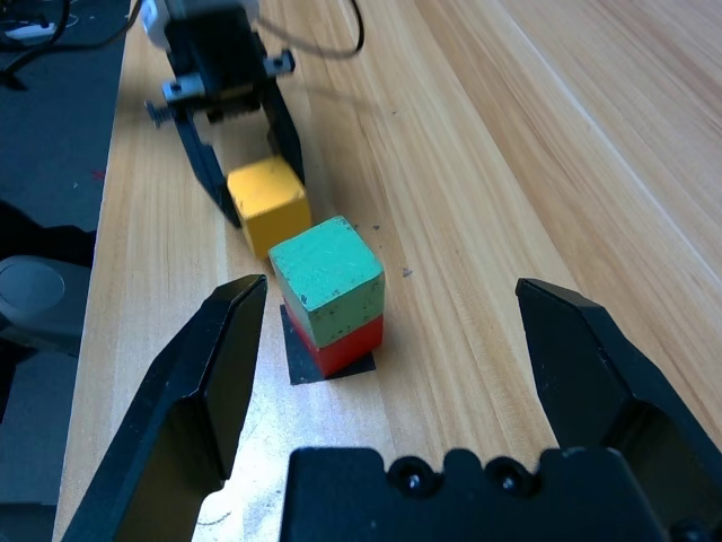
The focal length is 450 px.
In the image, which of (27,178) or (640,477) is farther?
(27,178)

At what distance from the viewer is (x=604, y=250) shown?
0.294 metres

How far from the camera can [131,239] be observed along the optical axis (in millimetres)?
313

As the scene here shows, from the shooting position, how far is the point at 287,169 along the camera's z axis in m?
0.280

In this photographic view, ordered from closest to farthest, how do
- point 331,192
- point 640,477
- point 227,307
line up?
point 640,477, point 227,307, point 331,192

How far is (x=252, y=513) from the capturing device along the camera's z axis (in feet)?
0.709

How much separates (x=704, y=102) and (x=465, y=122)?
0.207 meters

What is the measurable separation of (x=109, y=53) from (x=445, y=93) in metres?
2.043

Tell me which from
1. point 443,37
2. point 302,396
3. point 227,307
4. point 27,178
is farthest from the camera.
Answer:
point 27,178

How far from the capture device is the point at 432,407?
241mm

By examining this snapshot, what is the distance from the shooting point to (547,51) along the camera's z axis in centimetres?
42.8

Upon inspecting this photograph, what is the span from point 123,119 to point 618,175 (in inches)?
16.18

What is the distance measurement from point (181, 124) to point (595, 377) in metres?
0.266

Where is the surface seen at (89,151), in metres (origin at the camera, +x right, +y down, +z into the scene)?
(-0.914, -0.411, 1.521)

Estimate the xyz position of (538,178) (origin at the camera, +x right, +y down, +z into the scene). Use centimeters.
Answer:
(13.9, -6.9, 33.5)

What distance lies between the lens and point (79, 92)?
174.3 centimetres

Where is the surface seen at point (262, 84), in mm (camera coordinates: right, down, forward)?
(-58, -117, 277)

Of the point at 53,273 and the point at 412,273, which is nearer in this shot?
the point at 412,273

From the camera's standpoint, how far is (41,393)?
1066mm

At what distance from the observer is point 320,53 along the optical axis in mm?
438

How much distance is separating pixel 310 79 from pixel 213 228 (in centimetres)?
18.7

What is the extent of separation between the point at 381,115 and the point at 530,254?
0.178m

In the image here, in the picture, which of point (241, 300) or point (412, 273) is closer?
point (241, 300)
